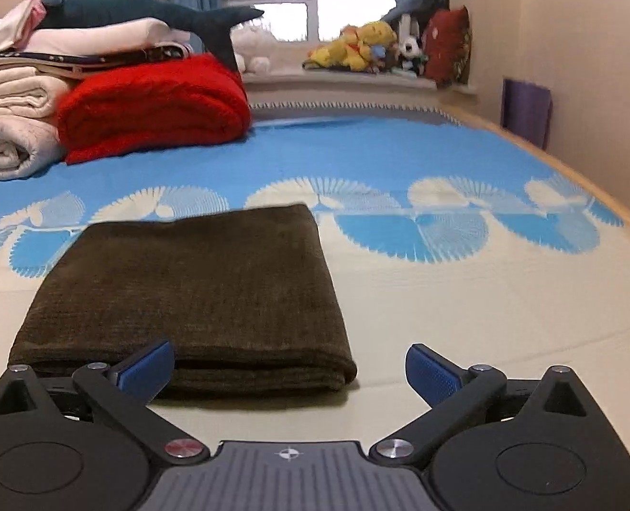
### Is the point at x=341, y=156 out past 36 centimetres from the camera?
A. No
B. Yes
B

### Is the red blanket near x=155, y=102 out past 60 centimetres from the camera?
A. No
B. Yes
B

### Is the point at x=72, y=258 out past 90 centimetres from the camera?
A. No
B. Yes
A

### Is the point at x=325, y=510 out past 10 centimetres from the camera?
A. Yes
B. No
B

### Is the point at x=10, y=386 out past 5 centimetres from the camera?
A. No
B. Yes
B

### Is the plush shark near x=149, y=12 out past 200 centimetres from the camera?
A. Yes
B. No
B

